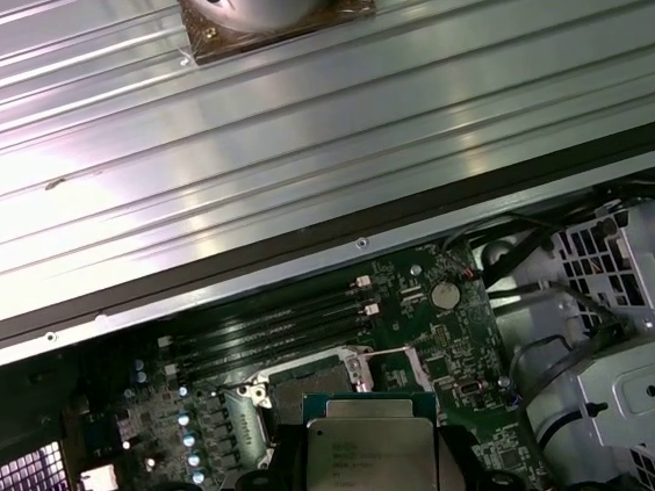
In camera coordinates, the surface at (585, 471) has a depth of 33 cm.
The surface at (191, 208) has a depth from the camera of 38 cm.
Looking at the surface at (200, 275) and the surface at (81, 473), the one further back is the surface at (81, 473).
The distance from the camera to the surface at (554, 403) is 33 cm.
